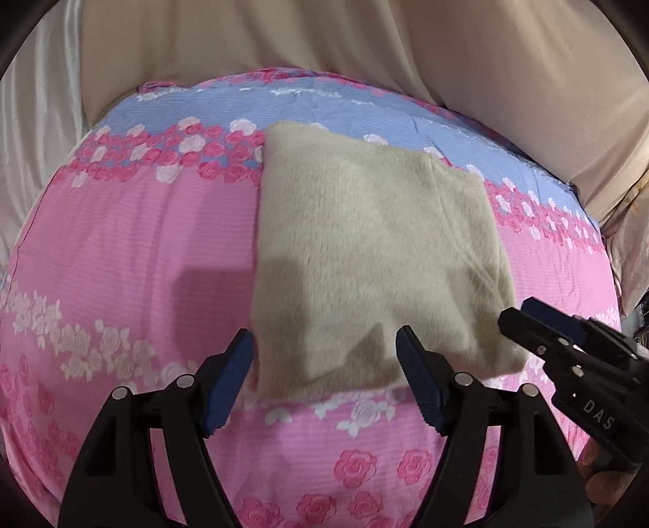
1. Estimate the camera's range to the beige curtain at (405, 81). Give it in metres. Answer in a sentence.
From where the picture was taken, the beige curtain at (405, 81) is about 0.423 metres away.
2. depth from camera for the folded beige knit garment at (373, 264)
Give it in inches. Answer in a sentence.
The distance between the lens and the folded beige knit garment at (373, 264) is 6.0 inches.
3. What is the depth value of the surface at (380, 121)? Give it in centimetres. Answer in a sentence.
The depth of the surface at (380, 121) is 37.2 centimetres.
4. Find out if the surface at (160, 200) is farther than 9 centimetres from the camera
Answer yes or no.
Yes.
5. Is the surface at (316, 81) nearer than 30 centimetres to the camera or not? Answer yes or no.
No.
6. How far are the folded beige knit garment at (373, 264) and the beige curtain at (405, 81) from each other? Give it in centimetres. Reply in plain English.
Straight-line distance, the folded beige knit garment at (373, 264) to the beige curtain at (405, 81): 51.3 centimetres.
